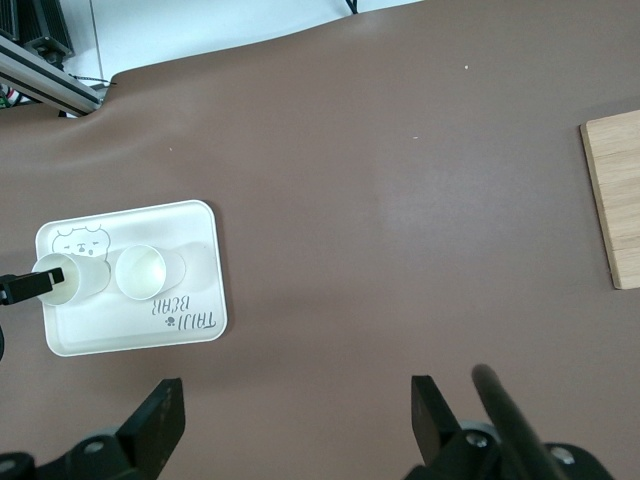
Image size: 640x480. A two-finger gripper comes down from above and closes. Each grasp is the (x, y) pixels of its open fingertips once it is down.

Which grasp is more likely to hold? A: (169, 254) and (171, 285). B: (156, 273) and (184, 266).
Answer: B

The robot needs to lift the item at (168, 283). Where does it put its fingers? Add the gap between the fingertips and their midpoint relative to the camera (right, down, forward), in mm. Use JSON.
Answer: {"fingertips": [[164, 237], [170, 299]], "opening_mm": 90, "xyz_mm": [-226, 39, 563]}

